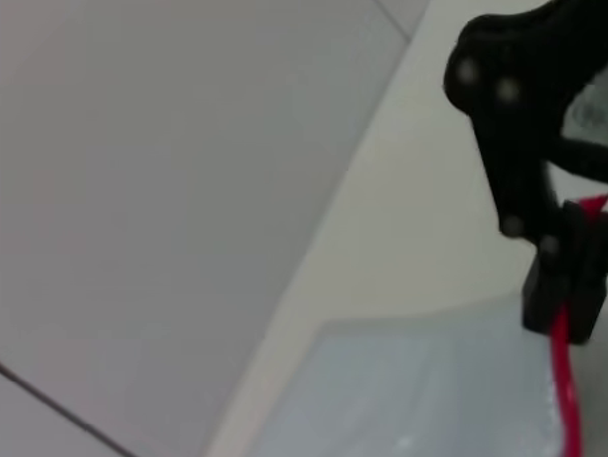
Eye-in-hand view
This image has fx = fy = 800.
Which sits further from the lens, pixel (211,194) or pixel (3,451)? pixel (211,194)
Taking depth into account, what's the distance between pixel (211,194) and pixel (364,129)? 15.4 cm
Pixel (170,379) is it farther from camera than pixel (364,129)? no
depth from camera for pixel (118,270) 45.7 cm
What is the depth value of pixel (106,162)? 46.6 cm
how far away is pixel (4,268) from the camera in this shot 41.7 cm
